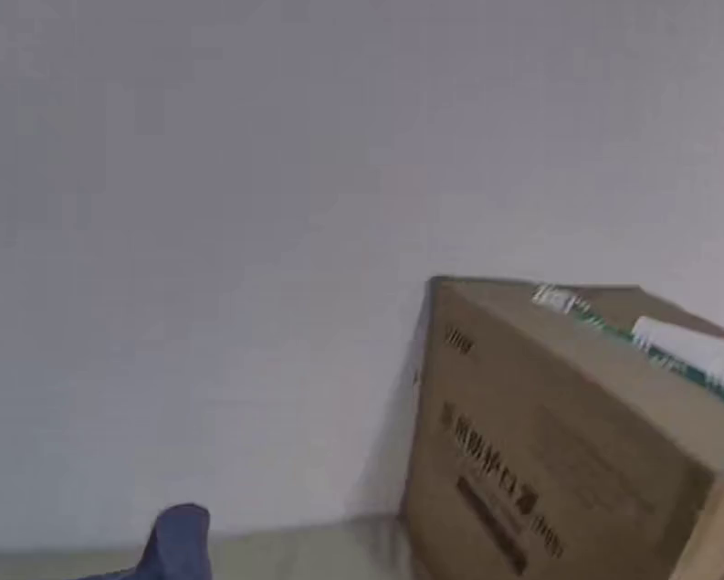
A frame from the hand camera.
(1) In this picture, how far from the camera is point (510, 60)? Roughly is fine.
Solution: 35 in
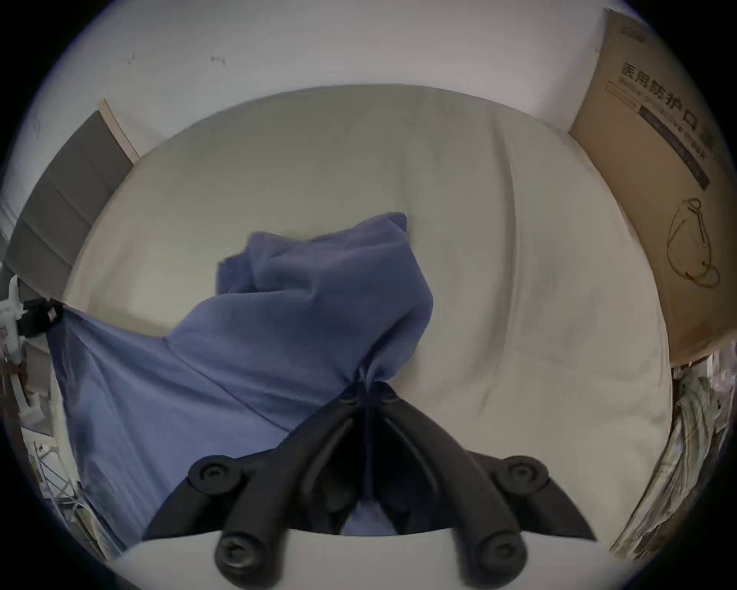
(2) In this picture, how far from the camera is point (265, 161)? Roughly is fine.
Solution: 8 in
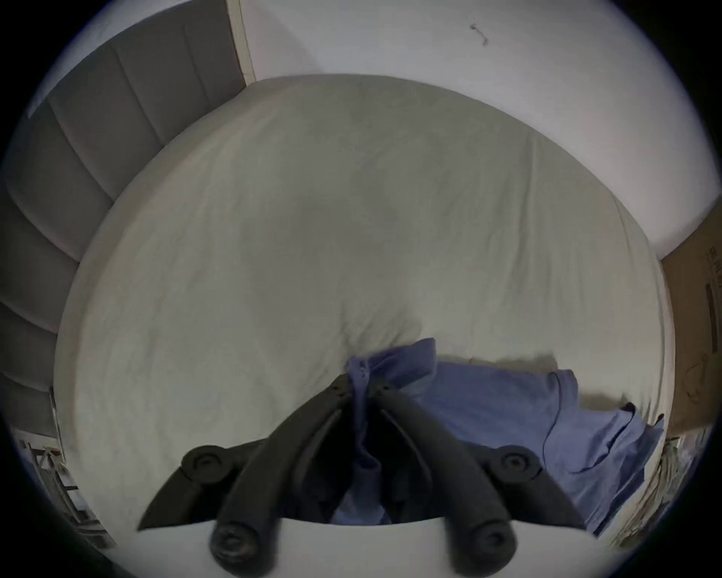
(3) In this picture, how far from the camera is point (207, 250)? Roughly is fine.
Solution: 6 in
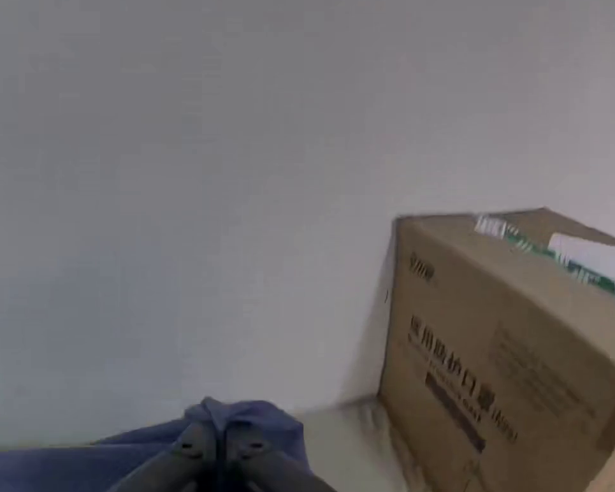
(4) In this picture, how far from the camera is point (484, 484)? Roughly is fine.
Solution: 20 in
